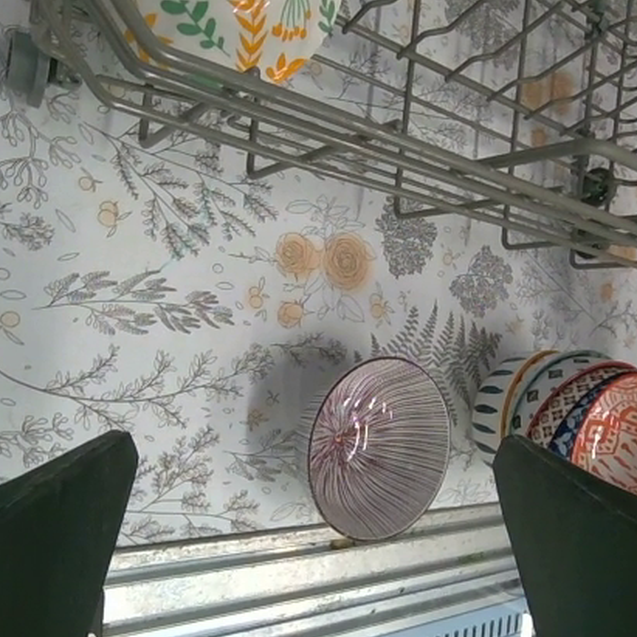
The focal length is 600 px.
> Is the top bowl at x=375, y=433 left or right of the gripper, and by how much in mm?
That's 39 mm to the right.
> Approach-axis distance from fingertips to the top bowl at x=375, y=433, please. (in mm)
143 mm forward.
